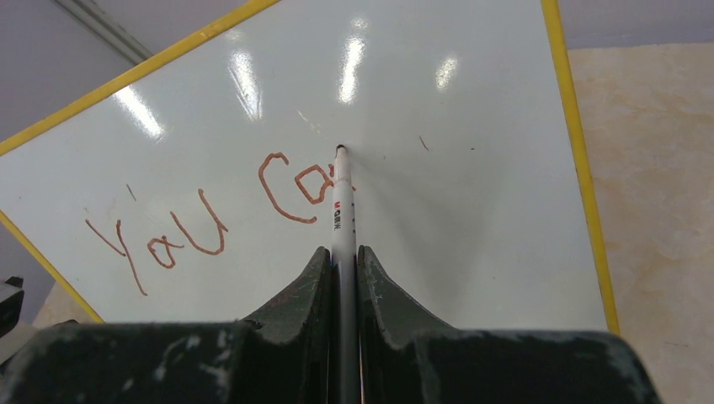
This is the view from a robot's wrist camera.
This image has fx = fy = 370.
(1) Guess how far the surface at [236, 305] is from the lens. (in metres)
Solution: Approximately 0.251 m
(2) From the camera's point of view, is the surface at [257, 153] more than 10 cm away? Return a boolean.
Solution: True
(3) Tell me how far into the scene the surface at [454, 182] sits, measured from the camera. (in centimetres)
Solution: Approximately 19.0 cm
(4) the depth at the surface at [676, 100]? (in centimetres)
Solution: Approximately 31.5 cm
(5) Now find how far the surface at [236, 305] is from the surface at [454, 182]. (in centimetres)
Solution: Approximately 16.9 cm
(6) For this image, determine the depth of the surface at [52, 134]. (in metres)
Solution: Approximately 0.208 m
